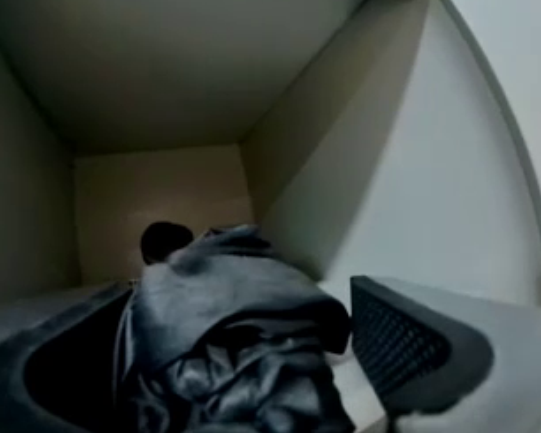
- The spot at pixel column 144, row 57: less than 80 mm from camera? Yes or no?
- No.
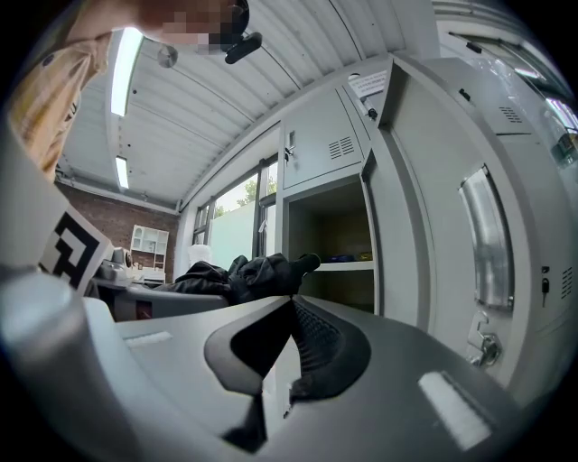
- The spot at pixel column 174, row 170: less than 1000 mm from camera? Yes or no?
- No.
